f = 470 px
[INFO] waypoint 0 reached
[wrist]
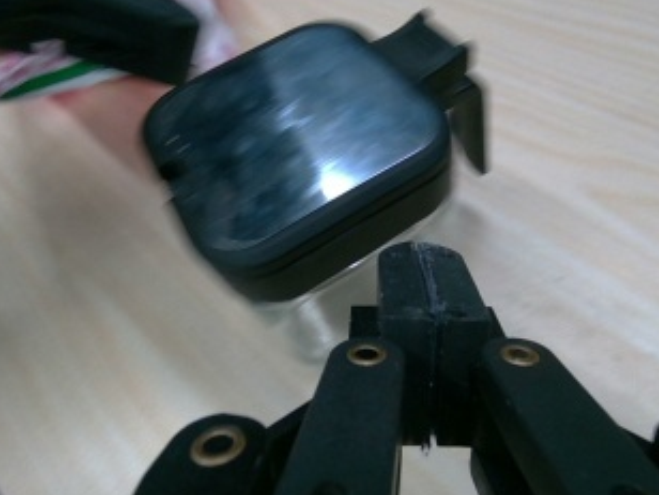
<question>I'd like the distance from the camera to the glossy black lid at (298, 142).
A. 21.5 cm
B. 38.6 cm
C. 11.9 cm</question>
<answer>C</answer>
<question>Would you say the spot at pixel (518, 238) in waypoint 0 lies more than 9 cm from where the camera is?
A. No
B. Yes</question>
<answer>B</answer>
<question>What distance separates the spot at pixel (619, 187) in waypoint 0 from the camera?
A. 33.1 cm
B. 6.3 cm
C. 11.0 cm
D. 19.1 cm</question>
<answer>D</answer>
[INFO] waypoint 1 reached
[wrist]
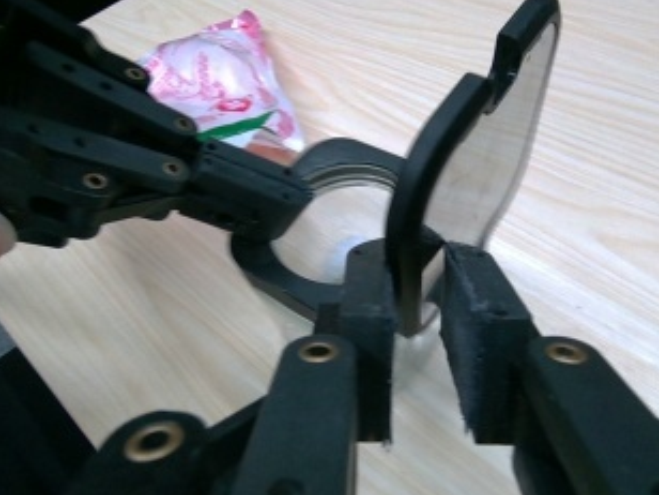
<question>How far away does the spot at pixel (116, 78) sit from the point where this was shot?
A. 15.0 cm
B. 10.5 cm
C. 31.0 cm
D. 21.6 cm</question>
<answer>A</answer>
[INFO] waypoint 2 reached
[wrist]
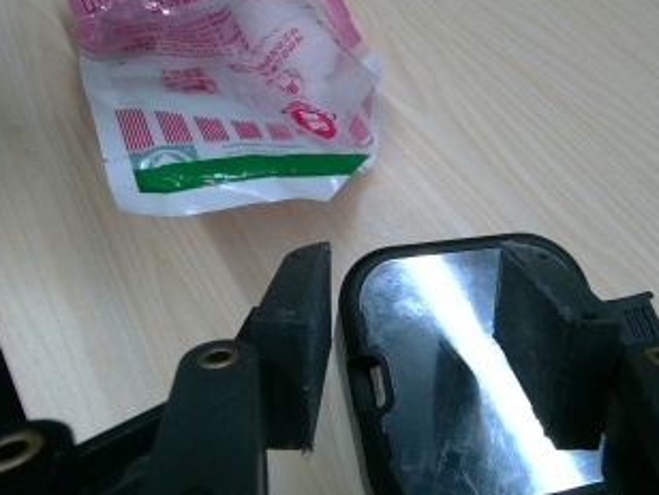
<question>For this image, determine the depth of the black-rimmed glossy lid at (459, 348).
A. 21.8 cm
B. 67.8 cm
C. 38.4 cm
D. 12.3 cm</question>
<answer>D</answer>
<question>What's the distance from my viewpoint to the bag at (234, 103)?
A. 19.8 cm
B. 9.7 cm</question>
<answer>A</answer>
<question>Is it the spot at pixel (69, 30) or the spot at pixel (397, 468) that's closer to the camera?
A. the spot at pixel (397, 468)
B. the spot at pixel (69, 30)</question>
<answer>A</answer>
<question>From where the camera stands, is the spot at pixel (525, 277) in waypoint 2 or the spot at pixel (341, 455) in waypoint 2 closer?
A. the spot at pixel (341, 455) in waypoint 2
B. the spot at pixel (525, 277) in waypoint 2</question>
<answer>B</answer>
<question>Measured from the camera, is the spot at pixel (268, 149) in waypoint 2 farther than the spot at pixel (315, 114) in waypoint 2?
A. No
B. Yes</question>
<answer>A</answer>
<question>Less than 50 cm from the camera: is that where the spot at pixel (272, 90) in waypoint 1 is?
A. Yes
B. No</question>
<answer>A</answer>
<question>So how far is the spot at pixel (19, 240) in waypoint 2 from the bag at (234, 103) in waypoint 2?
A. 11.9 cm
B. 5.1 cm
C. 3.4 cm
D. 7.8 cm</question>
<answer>A</answer>
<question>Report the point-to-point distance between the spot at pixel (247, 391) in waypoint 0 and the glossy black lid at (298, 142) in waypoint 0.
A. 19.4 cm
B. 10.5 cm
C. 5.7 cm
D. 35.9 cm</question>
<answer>B</answer>
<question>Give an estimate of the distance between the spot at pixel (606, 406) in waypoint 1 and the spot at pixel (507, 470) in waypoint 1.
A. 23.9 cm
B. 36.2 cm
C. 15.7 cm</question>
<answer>C</answer>
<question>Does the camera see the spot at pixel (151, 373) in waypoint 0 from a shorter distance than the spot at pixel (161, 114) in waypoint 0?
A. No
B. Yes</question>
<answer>A</answer>
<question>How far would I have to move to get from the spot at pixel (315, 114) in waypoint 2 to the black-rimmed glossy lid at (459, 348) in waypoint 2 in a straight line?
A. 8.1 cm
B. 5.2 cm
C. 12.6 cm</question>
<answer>C</answer>
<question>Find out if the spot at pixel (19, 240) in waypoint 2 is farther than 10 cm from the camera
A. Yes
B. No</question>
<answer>A</answer>
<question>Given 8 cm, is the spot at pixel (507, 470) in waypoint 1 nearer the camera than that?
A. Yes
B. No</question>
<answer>B</answer>
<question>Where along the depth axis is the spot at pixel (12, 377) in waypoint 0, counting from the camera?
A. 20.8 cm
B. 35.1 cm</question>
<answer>A</answer>
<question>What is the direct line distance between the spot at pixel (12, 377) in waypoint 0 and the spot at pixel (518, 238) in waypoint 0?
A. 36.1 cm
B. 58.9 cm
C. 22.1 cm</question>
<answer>C</answer>
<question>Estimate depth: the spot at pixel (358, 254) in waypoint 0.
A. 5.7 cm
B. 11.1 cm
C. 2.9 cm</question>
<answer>B</answer>
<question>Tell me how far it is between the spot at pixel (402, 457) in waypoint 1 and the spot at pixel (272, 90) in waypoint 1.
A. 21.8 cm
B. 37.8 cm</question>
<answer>A</answer>
